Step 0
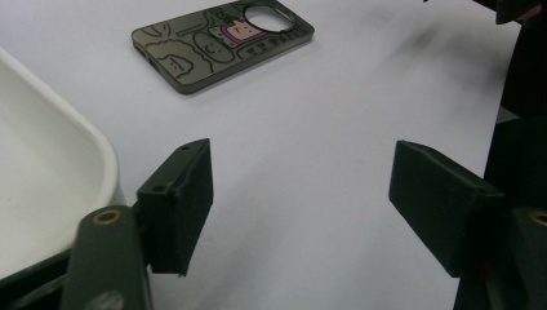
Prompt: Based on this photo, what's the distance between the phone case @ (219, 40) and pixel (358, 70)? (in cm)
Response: 14.0 centimetres

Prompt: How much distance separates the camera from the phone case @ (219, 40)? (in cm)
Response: 24.6 centimetres

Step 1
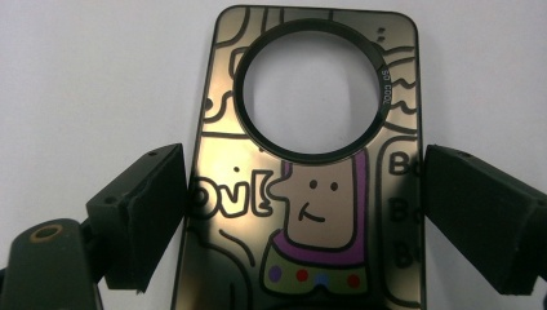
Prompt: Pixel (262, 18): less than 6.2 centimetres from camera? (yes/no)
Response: no

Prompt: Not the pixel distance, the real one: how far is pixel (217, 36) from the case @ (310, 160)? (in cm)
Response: 6.1 centimetres

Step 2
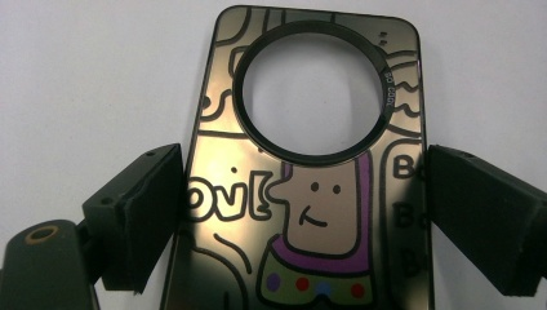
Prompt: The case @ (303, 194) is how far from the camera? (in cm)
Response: 8.9 centimetres

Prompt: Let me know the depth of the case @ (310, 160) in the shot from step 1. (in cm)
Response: 9.6 centimetres

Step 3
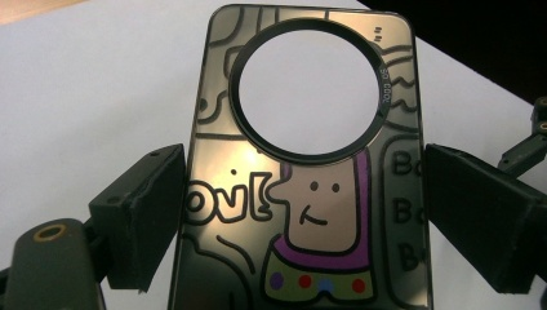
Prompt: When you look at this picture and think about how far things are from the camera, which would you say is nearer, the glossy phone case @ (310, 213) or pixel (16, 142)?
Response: the glossy phone case @ (310, 213)

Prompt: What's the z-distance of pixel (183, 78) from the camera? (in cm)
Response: 24.0 centimetres

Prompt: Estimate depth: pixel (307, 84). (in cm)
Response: 27.4 centimetres

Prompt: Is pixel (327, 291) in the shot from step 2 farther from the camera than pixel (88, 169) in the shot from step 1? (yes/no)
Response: no

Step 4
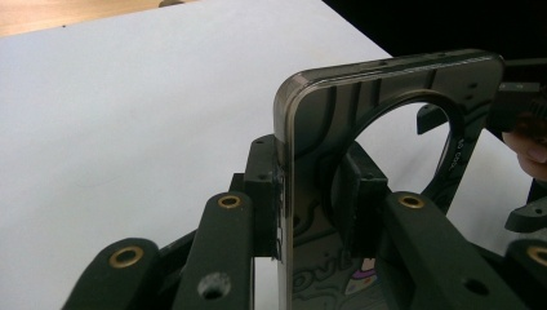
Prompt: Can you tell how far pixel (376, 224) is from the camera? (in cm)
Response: 7.8 centimetres

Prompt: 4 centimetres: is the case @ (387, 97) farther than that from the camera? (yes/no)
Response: yes

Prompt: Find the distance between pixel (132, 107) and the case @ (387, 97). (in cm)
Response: 25.0 centimetres

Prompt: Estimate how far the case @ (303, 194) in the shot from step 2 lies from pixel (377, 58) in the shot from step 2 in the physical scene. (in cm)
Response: 5.7 centimetres

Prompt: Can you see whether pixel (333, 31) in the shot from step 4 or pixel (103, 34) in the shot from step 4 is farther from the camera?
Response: pixel (333, 31) in the shot from step 4

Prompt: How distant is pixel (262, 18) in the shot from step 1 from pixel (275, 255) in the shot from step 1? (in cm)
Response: 8.8 centimetres

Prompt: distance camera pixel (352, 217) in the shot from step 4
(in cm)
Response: 7.7 centimetres

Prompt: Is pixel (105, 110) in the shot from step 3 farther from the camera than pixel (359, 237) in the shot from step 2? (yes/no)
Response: yes

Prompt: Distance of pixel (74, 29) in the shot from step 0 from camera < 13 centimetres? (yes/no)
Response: no

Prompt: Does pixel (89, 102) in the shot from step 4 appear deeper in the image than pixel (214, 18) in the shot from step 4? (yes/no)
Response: no

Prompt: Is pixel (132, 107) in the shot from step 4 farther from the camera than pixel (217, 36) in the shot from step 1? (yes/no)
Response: yes

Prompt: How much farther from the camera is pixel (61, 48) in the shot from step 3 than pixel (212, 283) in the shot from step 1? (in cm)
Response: 13.6 centimetres

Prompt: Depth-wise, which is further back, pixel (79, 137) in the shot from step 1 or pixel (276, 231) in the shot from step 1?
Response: pixel (79, 137) in the shot from step 1

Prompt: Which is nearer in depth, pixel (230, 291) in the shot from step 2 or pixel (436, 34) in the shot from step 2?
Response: pixel (230, 291) in the shot from step 2

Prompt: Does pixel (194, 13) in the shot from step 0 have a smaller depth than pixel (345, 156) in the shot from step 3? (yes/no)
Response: no

